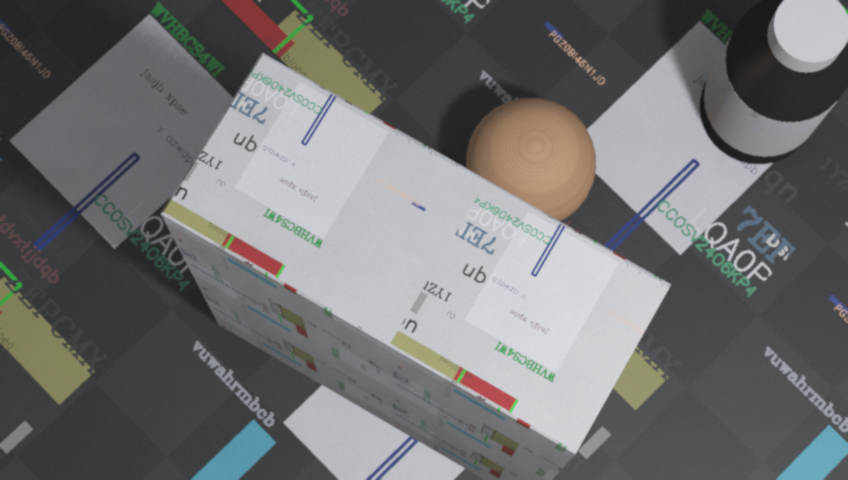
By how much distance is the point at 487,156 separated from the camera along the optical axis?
31.69 inches

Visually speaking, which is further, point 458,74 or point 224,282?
point 458,74

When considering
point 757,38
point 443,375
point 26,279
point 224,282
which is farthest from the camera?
point 26,279

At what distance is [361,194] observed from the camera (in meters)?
0.628

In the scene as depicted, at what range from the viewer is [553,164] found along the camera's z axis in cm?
79.8

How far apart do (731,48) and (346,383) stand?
0.690 ft

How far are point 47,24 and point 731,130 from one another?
0.313 m

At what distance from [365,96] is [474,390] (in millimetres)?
275

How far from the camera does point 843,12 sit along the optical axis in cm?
75.0

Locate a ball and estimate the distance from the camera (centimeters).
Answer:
[535,154], 79.7 centimeters

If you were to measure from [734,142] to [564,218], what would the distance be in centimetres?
8.4

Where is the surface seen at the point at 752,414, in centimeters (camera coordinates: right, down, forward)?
(14.4, 7.7, 83.2)

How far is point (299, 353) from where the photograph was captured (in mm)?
770

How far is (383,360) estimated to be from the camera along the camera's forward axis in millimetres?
655

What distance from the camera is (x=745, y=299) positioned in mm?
843

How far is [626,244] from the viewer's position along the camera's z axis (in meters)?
0.848

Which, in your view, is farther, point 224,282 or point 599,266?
point 224,282

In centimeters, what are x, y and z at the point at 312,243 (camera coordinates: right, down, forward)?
(-3.7, 0.1, 62.4)
